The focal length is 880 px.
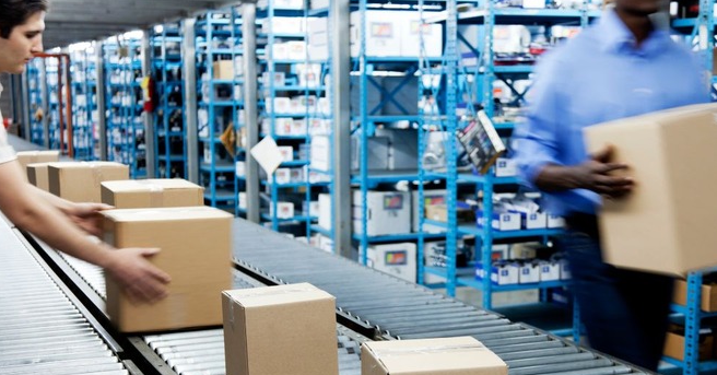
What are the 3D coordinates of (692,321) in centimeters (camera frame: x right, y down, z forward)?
(203, 82, 527)

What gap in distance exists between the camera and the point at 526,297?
8742mm

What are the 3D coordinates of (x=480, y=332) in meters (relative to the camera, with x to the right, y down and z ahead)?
(0.39, 0.46, 2.77)

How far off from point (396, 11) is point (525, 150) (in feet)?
19.4

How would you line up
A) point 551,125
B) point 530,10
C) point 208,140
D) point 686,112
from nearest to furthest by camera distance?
point 686,112 → point 551,125 → point 530,10 → point 208,140

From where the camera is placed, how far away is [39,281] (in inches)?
143

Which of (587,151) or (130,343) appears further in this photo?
(130,343)

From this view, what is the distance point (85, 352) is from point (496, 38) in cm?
532

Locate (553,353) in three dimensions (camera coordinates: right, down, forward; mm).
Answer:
(568, 484, 2529)

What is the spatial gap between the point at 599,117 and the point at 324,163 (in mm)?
5832

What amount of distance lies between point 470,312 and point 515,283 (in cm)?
344

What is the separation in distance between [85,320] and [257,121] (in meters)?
6.34

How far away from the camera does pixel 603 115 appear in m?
2.35

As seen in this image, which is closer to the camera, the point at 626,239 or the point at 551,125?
the point at 626,239

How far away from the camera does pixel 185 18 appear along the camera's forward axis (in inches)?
403

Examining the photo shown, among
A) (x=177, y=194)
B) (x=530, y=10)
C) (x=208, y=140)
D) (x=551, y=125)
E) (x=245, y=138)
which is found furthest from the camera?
(x=208, y=140)

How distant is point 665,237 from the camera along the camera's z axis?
74.9 inches

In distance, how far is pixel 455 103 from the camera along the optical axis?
6.27 meters

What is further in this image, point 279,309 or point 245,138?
point 245,138

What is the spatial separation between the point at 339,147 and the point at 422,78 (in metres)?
1.08

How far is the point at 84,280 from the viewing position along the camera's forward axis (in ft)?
12.1

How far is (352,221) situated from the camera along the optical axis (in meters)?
7.68

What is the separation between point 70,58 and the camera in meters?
19.7
